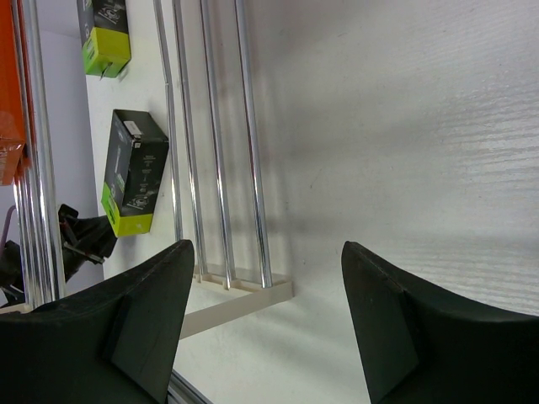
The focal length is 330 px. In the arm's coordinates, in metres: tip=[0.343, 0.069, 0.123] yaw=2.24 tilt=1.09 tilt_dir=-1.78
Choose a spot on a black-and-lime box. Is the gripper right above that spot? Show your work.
Black-and-lime box: at (137, 151)
Where the gripper would land: (396, 216)
Gap right in the picture ≈ -0.358 m
Gap up in the picture ≈ 0.049 m
Picture right, in the arm's axes = (cos(yaw), sin(yaw)) = (cos(2.24), sin(2.24)) = (-0.620, 0.784)
Picture up, in the arm's axes = (-sin(yaw), cos(yaw)) = (-0.784, -0.620)
Move = gap right × picture right + gap up × picture up = -0.358 × (-0.620, 0.784) + 0.049 × (-0.784, -0.620) = (0.184, -0.311) m
Target = tip + move = (0.343, 0.069) + (0.184, -0.311) = (0.527, -0.242) m
Distance to move = √(0.184² + (-0.311)²) = 0.361 m
Lined up (within 0.02 m)? 0.361 ≥ 0.02, so no
